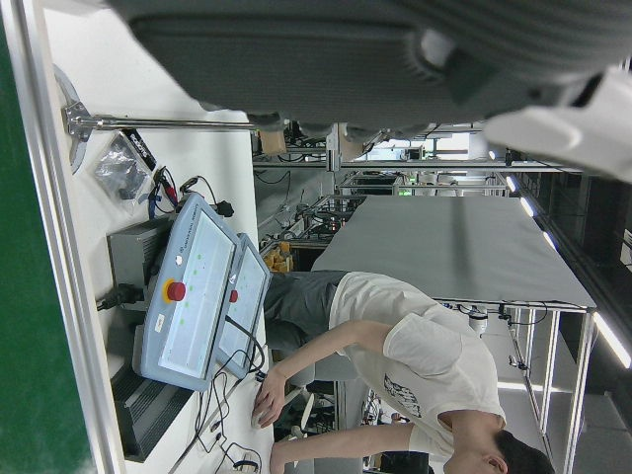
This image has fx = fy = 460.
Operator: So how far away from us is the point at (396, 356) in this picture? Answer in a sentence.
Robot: The distance from the camera to the point at (396, 356) is 1161 mm.
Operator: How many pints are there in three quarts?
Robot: Six pints
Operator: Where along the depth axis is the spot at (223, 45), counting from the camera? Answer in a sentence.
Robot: Seen from the camera, the spot at (223, 45) lies at a depth of 82 mm.
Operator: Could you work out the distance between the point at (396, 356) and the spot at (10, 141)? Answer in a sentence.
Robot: In the real scene, the point at (396, 356) and the spot at (10, 141) are separated by 1053 mm, point to point.
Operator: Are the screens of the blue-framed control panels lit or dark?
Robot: The screens are lit up.
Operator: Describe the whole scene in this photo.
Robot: The photo is turned on its side and shows a workshop or lab with a white table holding two blue-framed control panels, dark boxes and loose cables. A person in a white T-shirt is next to the table, with a large grey panel and metal framing behind them. Part of a grey device is close to the camera, and a strip of green surface lies along one edge.
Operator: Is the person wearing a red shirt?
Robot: No, it's white.
